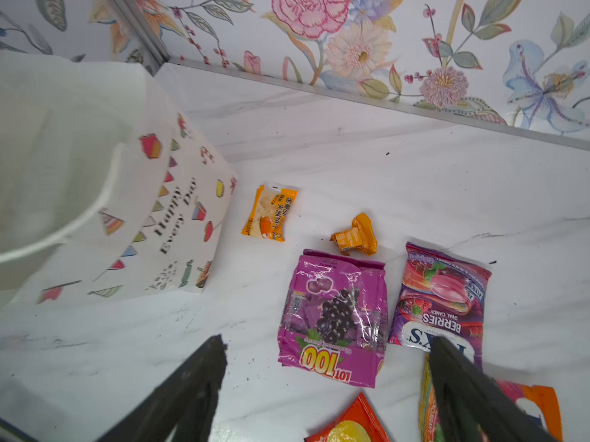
the purple grape pack at (335, 315) range from camera ... 13.8 inches
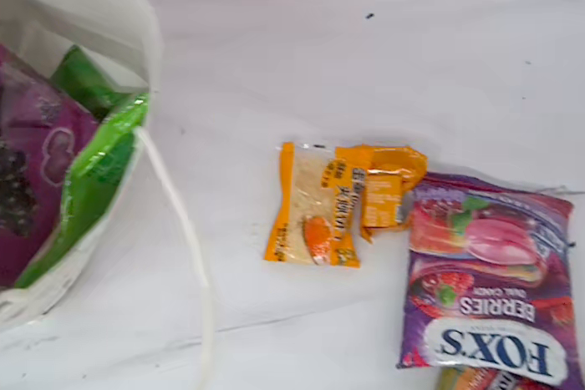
the purple pack at (488, 311) range from camera ... 15.8 inches
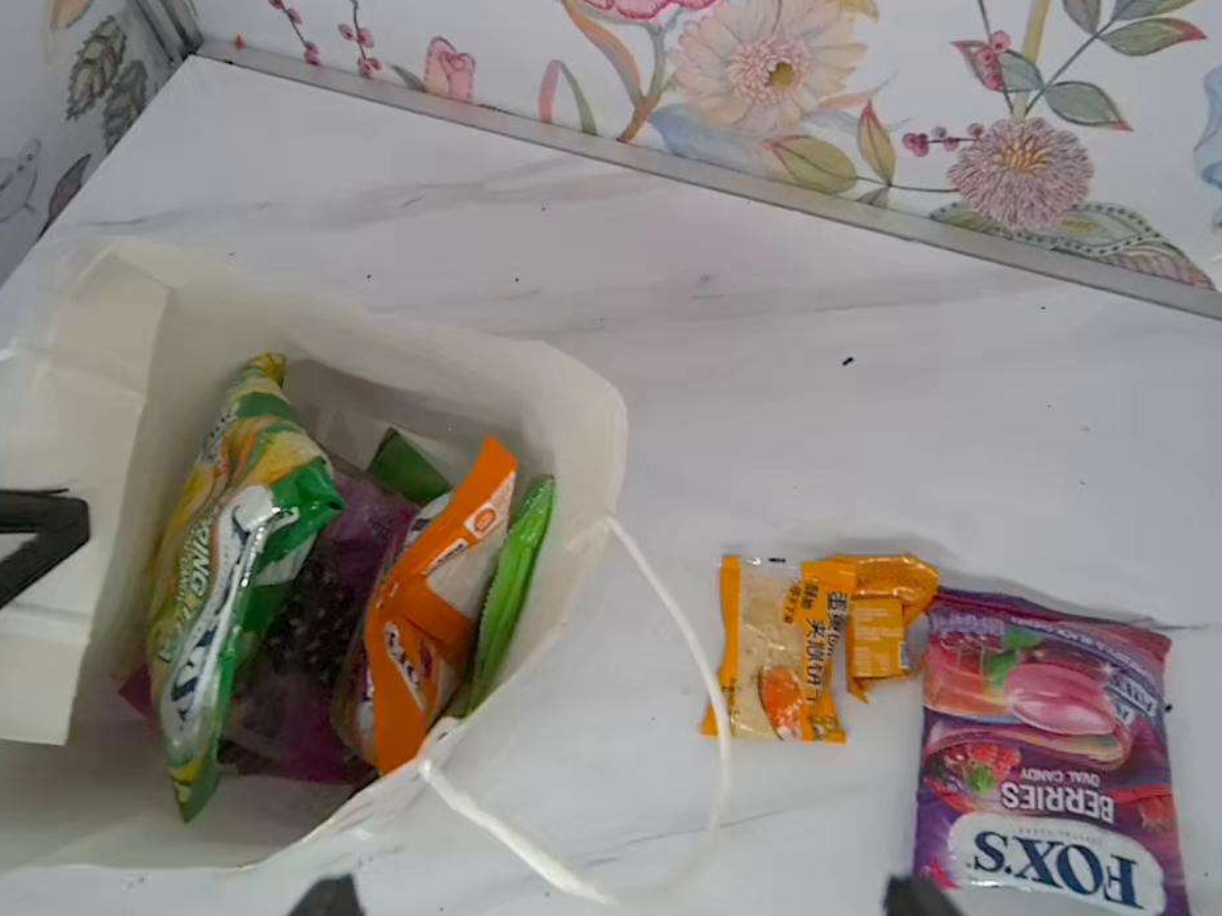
the purple pack at (1045, 761) range from camera ... 17.3 inches
